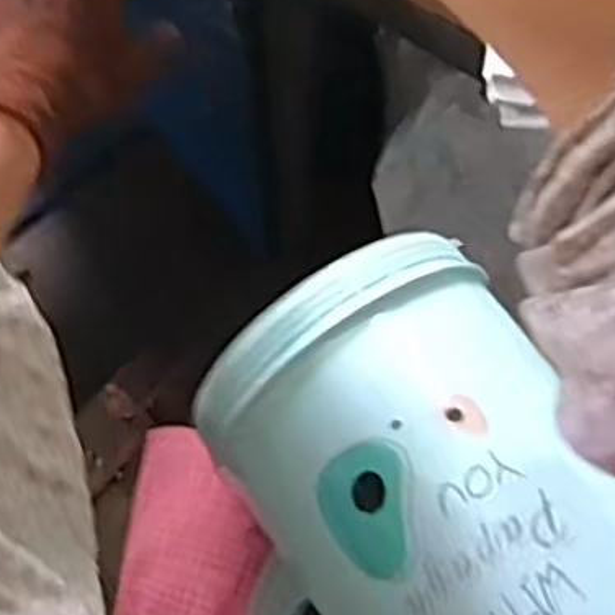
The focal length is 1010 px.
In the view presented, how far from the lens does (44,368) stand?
0.354 metres

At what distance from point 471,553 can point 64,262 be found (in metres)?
0.949

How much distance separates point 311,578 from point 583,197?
266 millimetres

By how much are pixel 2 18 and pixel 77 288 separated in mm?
849

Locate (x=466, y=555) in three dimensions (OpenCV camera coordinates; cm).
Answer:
(6.0, 9.4, 37.9)

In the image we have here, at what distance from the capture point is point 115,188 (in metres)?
1.260

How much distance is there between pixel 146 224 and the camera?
129.1 cm

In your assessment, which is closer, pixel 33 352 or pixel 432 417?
pixel 33 352

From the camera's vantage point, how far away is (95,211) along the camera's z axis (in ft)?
4.114

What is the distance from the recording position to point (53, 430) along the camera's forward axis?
35.5 cm

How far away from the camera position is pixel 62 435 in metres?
0.359

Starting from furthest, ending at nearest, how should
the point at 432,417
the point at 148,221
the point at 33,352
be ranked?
the point at 148,221 → the point at 432,417 → the point at 33,352

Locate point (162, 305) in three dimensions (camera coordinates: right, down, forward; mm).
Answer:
(-191, -3, 1321)

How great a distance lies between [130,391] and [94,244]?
0.914ft

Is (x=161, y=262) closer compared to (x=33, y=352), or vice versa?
(x=33, y=352)

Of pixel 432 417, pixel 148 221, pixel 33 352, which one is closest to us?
pixel 33 352

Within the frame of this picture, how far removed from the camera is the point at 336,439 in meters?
0.412

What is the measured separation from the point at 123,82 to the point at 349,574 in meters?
0.240

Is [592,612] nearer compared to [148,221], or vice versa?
[592,612]

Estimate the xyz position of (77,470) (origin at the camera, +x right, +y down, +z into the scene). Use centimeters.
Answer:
(-8.4, 5.9, 36.4)

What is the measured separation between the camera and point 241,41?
2.700 feet

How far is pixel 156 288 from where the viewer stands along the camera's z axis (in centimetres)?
131.5

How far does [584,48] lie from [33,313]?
0.214 metres
